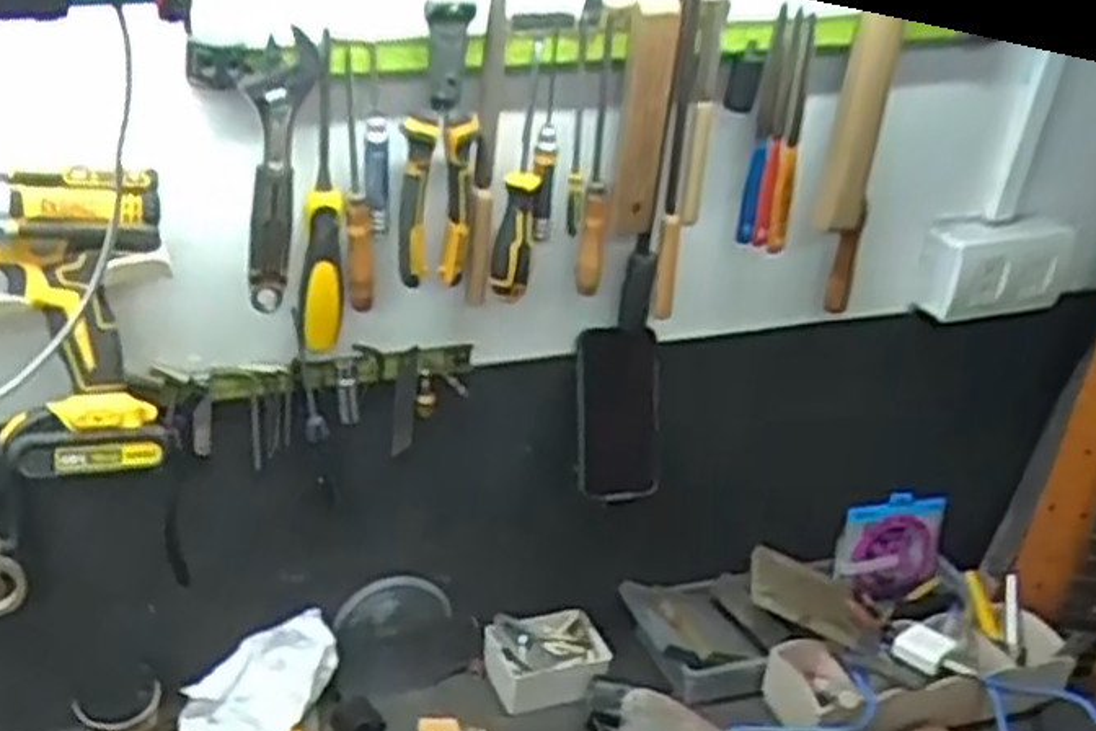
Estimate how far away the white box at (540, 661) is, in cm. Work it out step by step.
Edge pixels: (483, 656), (613, 656)
Real size across the line of sight ≈ 12.4 cm
Size in the image = 613 - 483 = 130 px
Focal length ≈ 1160 px
Depth = focal length * real size / size in the image = 1160 * 12.4 / 130 = 110.6 cm
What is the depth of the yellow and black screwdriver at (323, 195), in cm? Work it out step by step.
Edge pixels: (325, 30), (323, 354)
Real size across the line of sight ≈ 23.6 cm
Size in the image = sqrt((325 - 323)^2 + (354 - 30)^2) = 324 px
Depth = focal length * real size / size in the image = 1160 * 23.6 / 324 = 84.5 cm
